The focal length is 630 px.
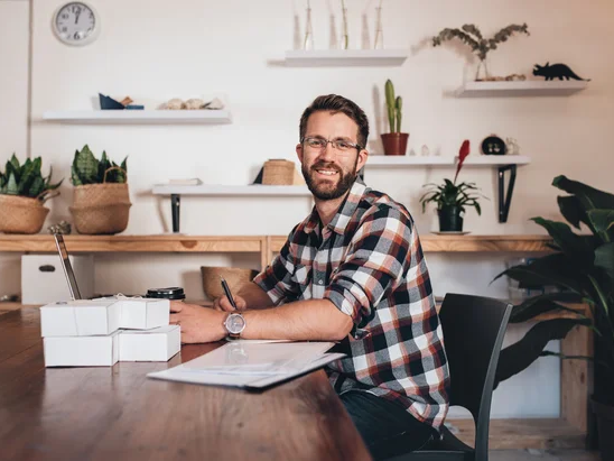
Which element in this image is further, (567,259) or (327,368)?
(567,259)

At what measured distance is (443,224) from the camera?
9.92ft

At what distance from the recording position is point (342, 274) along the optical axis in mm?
1426

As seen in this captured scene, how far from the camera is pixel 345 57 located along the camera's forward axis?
3.09m

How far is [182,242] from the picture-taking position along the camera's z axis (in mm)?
2905

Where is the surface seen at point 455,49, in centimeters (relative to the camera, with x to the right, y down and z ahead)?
(76, -93, 325)

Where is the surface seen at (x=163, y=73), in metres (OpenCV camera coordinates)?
(-0.74, -0.81, 3.28)

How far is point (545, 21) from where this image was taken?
3.23m

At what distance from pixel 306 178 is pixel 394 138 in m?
1.38

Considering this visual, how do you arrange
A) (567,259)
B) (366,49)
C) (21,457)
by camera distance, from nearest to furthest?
(21,457)
(567,259)
(366,49)

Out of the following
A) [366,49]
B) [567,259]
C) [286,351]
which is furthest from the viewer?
[366,49]

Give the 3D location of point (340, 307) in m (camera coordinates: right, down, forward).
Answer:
(0.07, 0.17, 1.36)

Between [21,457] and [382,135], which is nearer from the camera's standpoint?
[21,457]

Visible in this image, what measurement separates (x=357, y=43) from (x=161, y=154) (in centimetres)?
116

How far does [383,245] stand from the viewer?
1.48 meters

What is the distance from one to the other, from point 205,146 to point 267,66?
1.70 ft

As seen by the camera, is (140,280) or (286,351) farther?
(140,280)

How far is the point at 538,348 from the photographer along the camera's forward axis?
2.51 meters

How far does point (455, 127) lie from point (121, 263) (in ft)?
6.10

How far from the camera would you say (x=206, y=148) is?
3.29 metres

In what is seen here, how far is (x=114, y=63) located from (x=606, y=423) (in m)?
2.83

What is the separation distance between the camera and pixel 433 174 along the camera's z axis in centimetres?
325

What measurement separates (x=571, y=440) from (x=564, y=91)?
1671 mm
